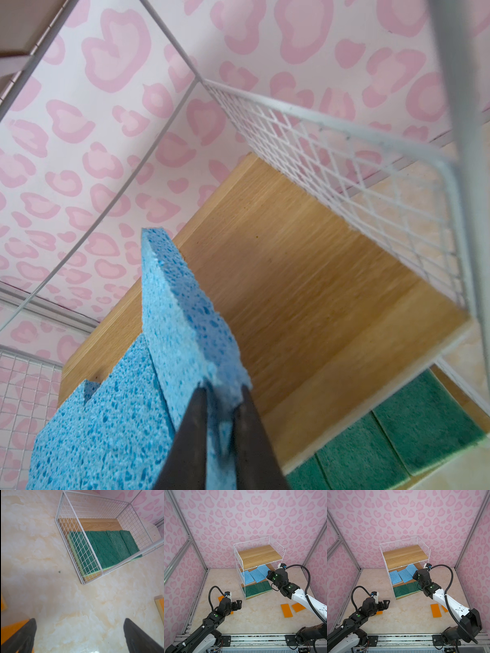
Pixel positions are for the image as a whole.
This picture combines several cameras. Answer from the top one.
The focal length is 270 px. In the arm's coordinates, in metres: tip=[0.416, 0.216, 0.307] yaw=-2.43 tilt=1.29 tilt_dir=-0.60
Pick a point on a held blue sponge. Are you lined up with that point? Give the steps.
Held blue sponge: pixel (181, 305)
Going straight down, the gripper lands at: (281, 424)
Error right in the image ≈ -0.005 m
Error up in the image ≈ 0.031 m
Image right, in the arm's axes = (cos(yaw), sin(yaw)) = (cos(-2.43), sin(-2.43)) = (-0.757, -0.653)
Image up, in the arm's axes = (-sin(yaw), cos(yaw)) = (0.653, -0.757)
Move = error right * image right + error up * image up = -0.005 * (-0.757, -0.653) + 0.031 * (0.653, -0.757) = (0.024, -0.020) m
New position = tip + move = (0.416, 0.216) + (0.024, -0.020) = (0.440, 0.196) m
Distance to move = sqrt(0.024^2 + (-0.020)^2) = 0.031 m
Lined up (within 0.02 m)? 0.031 >= 0.02, so no
